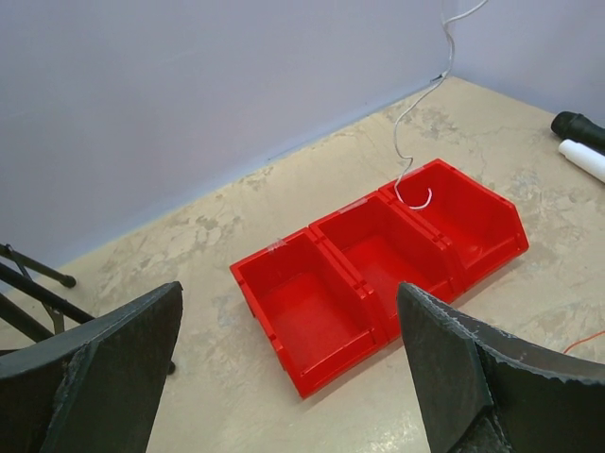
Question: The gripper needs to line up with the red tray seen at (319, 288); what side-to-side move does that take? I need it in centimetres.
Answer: 2.6 cm to the right.

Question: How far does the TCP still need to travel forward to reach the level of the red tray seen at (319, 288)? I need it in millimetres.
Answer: Roughly 209 mm.

